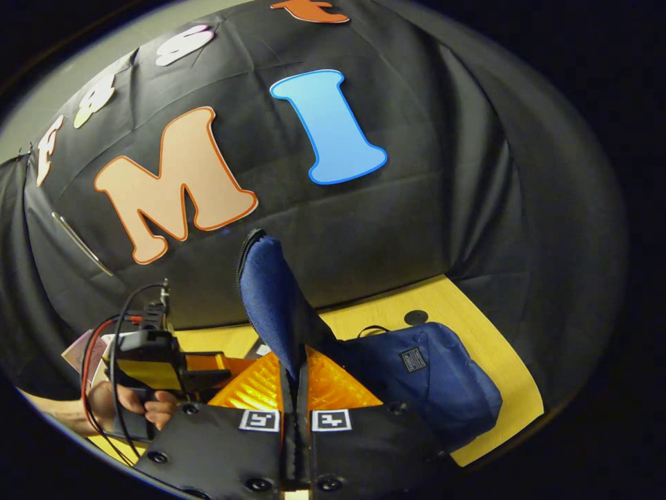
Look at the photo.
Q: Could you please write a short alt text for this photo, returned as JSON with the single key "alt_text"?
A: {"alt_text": "Fisheye view of a gripper holding dark blue fabric over a yellow table, in front of a black cloth decorated with colourful letters"}
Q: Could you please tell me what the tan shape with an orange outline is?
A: The letter M.
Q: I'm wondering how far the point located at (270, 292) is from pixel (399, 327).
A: Roughly 43.2 centimeters
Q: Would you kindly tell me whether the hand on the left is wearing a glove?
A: No, it is bare.
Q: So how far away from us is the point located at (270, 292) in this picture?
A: Roughly 10.2 centimeters
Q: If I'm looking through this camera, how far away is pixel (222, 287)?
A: Roughly 49.3 centimeters
